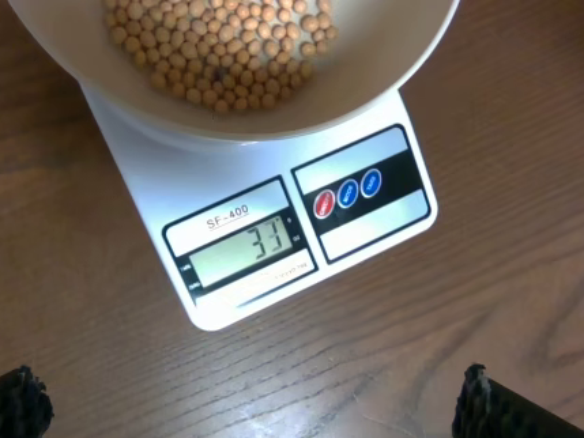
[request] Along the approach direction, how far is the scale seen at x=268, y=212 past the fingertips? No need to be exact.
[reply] 14 centimetres.
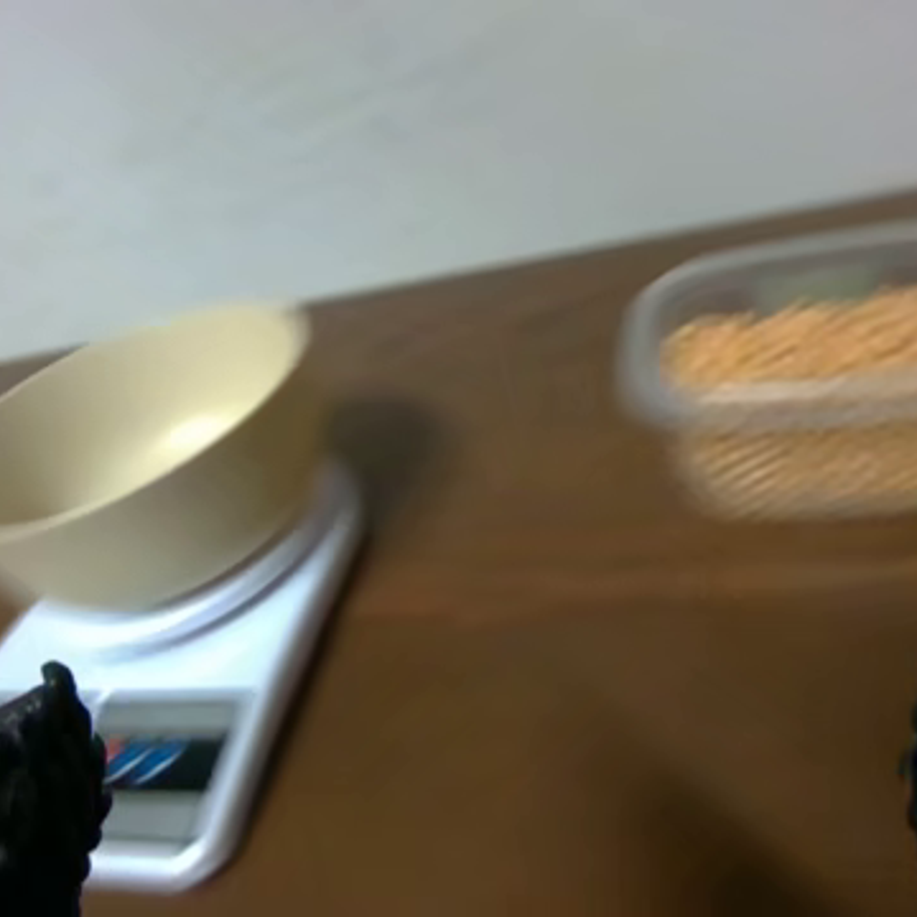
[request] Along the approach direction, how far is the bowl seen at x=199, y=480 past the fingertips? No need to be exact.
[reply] 18 centimetres.
